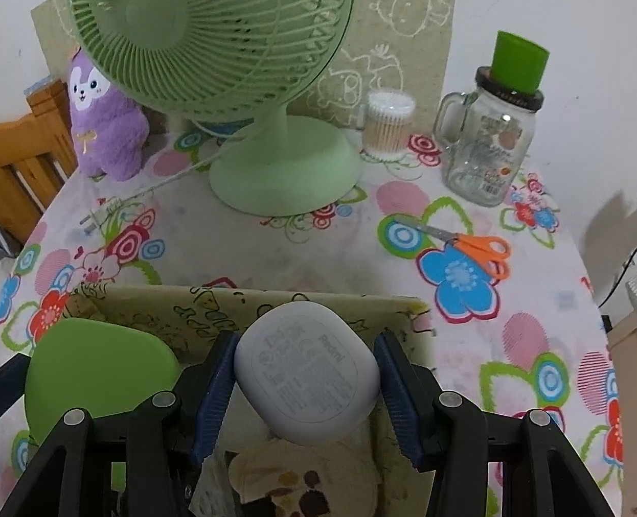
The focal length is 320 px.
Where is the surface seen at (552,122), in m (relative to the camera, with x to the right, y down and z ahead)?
(0.365, -0.209, 0.353)

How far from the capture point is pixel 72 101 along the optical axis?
0.915ft

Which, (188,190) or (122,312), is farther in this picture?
(188,190)

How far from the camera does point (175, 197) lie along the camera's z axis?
32.7 centimetres

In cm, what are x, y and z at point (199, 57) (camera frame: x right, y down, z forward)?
(-6.8, -11.7, 14.6)

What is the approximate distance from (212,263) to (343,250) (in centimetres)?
11.8

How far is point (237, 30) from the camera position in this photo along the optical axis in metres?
0.132

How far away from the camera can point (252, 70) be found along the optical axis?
0.160 meters

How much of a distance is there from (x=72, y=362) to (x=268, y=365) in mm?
95

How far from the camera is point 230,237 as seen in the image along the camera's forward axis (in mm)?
291

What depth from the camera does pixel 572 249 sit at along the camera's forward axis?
0.927 ft

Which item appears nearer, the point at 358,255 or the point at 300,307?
the point at 300,307

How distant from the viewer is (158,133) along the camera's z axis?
0.417 meters

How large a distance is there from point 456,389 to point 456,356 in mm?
26

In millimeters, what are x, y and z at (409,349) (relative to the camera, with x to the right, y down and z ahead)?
(42, 42, 138)

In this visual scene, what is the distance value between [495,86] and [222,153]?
29.3 cm

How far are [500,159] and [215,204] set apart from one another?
29.6 centimetres

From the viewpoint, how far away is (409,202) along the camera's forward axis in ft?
1.040

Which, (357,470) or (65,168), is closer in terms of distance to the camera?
(357,470)

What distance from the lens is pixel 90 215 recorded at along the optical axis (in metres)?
0.316

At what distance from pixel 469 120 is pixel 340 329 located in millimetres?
265

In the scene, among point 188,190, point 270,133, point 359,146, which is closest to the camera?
point 270,133

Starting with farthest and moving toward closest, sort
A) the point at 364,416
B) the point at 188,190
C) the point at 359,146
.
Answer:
the point at 359,146 > the point at 188,190 > the point at 364,416
